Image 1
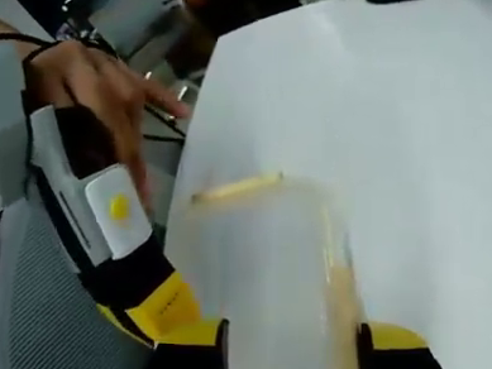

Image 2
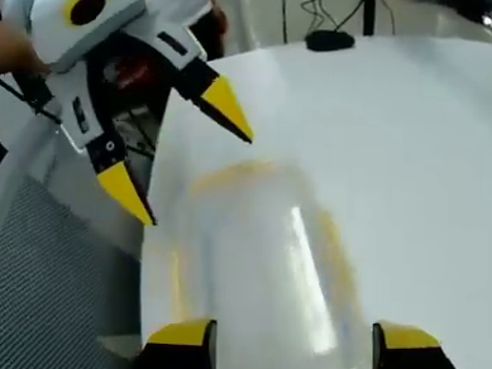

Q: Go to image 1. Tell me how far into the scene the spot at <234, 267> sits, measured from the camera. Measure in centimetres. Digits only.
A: 21.8
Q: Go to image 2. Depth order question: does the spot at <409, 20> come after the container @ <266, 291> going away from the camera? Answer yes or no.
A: yes
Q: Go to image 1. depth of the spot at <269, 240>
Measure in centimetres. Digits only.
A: 21.4
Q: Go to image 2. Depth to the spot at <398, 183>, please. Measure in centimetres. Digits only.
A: 25.3
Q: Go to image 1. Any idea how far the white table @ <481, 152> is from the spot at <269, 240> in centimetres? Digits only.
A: 19.5
